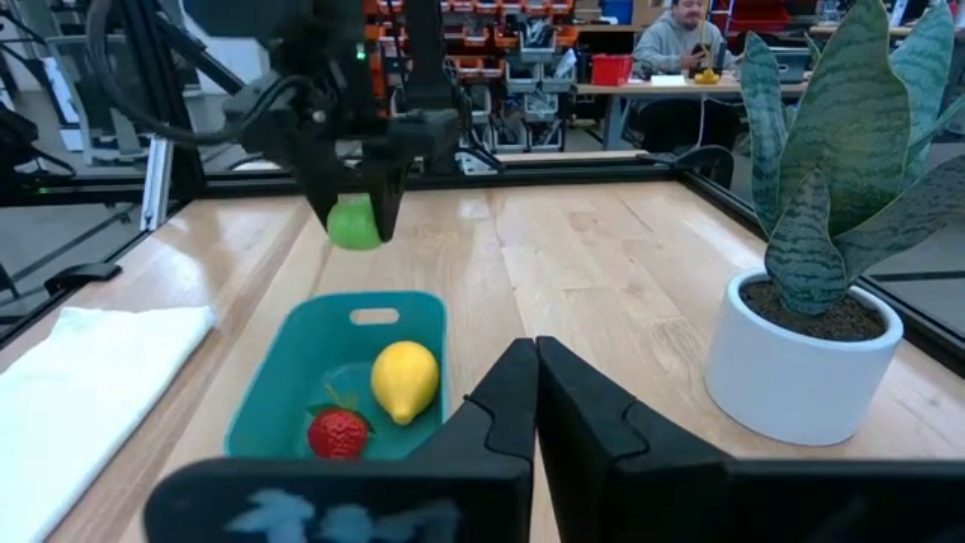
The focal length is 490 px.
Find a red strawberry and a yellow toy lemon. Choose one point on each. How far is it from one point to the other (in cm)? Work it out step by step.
Red strawberry: at (340, 427), depth: about 27.6 cm
Yellow toy lemon: at (407, 368), depth: about 30.3 cm
Difference in the image plane: about 4.5 cm
Depth difference = 30.3 - 27.6 = 2.7 cm
Distance = sqrt(difference in the image plane^2 + depth difference^2) = sqrt(4.5^2 + 2.7^2) = 5.2 cm
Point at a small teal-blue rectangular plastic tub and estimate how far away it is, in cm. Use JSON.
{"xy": [326, 347], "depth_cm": 34.5}
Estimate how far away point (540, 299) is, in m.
0.462
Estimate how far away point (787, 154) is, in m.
0.254
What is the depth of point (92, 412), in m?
0.301
